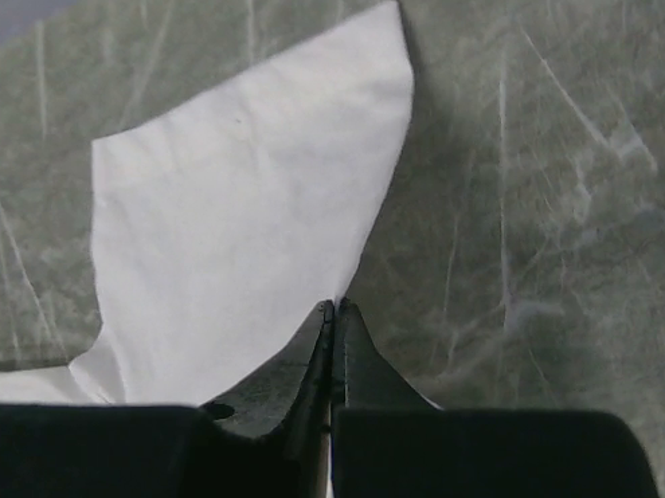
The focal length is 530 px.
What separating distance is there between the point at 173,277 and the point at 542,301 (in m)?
0.182

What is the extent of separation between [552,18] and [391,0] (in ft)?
0.203

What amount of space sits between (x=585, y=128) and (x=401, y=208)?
2.98 inches

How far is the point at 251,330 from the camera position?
10.32 inches

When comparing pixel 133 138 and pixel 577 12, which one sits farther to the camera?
pixel 133 138

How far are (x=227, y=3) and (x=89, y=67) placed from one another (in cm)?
9.6

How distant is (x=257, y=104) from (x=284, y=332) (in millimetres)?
107

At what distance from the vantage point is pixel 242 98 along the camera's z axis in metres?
0.244

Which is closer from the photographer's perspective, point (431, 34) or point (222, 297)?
point (431, 34)

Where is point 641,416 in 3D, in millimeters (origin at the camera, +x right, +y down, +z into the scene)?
(114, 62, 188)

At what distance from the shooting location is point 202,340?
27.7 centimetres

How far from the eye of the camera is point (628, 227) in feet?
0.594

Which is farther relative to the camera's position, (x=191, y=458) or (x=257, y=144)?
(x=257, y=144)

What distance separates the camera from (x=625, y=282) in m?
0.184

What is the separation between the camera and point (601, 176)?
18.3 cm

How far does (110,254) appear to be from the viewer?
0.982 feet

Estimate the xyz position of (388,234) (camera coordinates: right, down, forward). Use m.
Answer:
(0.024, -0.006, 0.223)

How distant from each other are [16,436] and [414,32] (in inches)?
8.01

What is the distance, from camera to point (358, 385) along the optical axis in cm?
8.6

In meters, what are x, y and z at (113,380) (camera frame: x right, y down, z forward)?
(-0.126, 0.076, 0.308)

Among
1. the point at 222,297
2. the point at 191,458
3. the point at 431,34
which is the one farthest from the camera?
the point at 222,297

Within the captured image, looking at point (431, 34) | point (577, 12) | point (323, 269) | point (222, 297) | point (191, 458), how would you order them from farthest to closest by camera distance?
point (222, 297) > point (323, 269) > point (431, 34) > point (577, 12) > point (191, 458)

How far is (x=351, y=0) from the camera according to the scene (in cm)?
21.5
